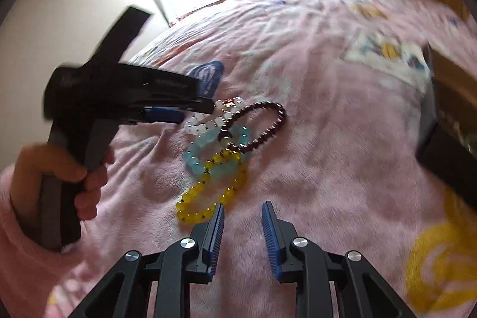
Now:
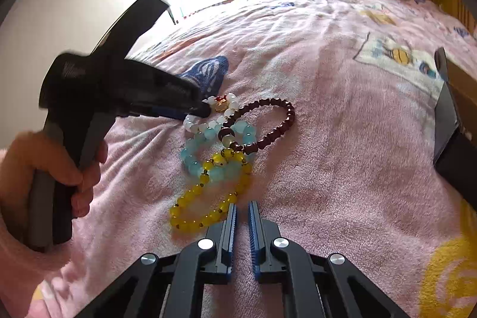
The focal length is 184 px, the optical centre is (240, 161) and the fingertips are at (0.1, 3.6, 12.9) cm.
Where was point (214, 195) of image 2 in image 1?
[215, 190]
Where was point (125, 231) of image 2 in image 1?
[137, 229]
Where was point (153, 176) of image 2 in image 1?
[160, 178]
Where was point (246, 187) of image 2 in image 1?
[243, 182]
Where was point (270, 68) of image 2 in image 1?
[263, 71]
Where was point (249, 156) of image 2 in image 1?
[245, 155]
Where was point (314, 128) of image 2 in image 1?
[303, 128]
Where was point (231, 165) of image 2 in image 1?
[229, 164]
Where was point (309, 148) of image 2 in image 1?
[298, 146]
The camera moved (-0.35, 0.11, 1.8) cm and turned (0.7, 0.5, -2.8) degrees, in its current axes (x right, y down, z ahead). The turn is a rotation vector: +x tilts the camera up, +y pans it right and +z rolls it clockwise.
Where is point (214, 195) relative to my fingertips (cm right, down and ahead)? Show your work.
Same point in image 1: (215, 190)
Lens distortion: small
With the camera's turn undone = (215, 190) rotated by (-0.7, -0.5, 2.8) degrees = (212, 191)
Parallax in y = 191 - 195 = -4 px, too small to triangulate
Depth ≈ 13.3 cm
Right of the camera = (x - centre x) · depth / focal length = (214 - 240) · 13.3 / 184 = -1.9 cm
Down from the camera = (y - centre y) · depth / focal length = (195 - 161) · 13.3 / 184 = 2.5 cm
Offset = (right, down, depth) - fingertips = (-1.9, 2.5, 13.3) - (0.1, 3.6, 12.9) = (-2.0, -1.1, 0.4) cm
Would the fingertips close on that exact spot? maybe
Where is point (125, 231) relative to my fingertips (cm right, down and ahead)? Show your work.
Same point in image 1: (137, 229)
Lens distortion: too large to triangulate
Depth ≈ 12.9 cm
Right of the camera ≈ -10.0 cm
Down from the camera ≈ 6.1 cm
Offset = (right, down, depth) - fingertips = (-10.0, 6.1, 12.9) - (0.1, 3.6, 12.9) = (-10.1, 2.5, 0.0) cm
Would the fingertips close on that exact spot? no
